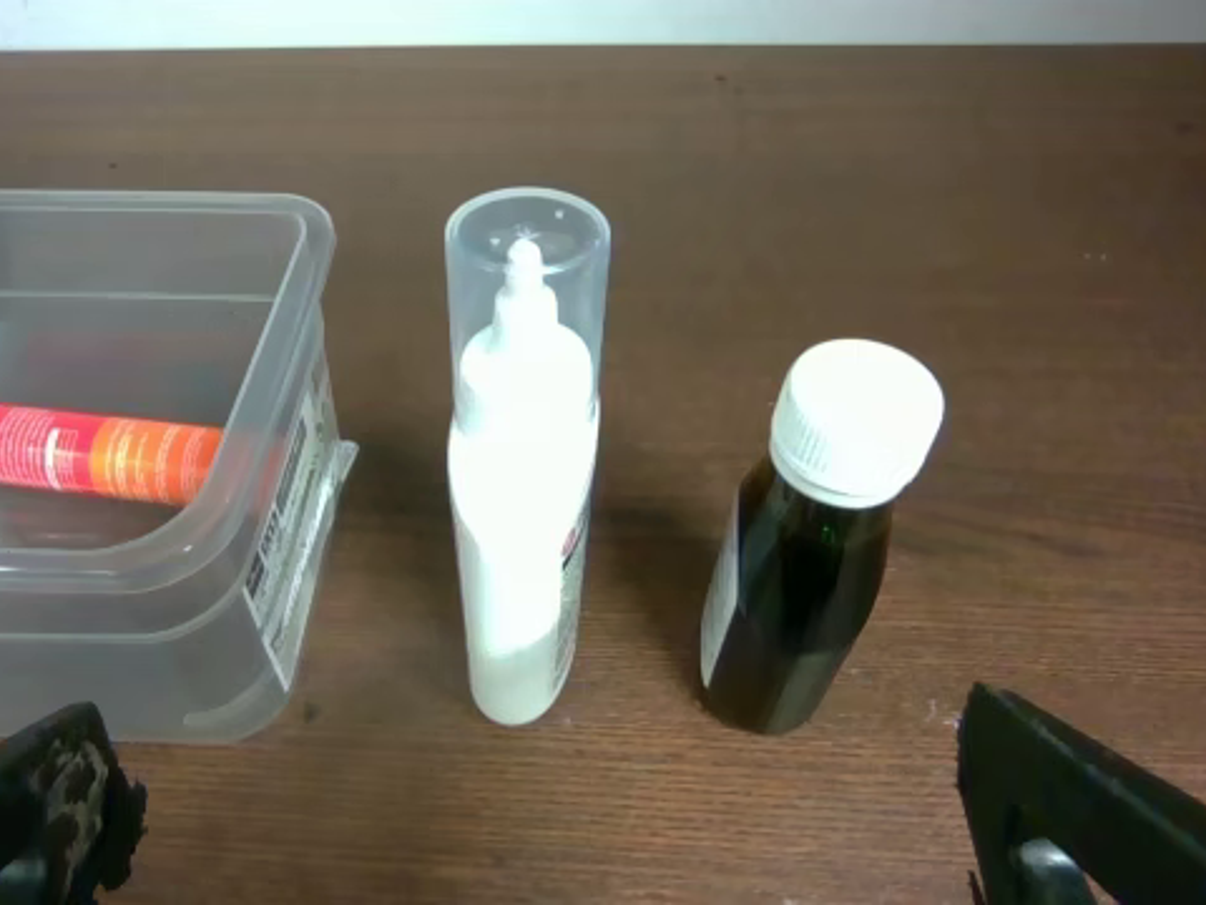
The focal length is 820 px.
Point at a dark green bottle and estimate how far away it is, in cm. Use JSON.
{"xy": [858, 413], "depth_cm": 15.4}
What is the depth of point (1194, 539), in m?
0.267
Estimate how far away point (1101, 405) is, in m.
0.311
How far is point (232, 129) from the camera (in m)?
0.487
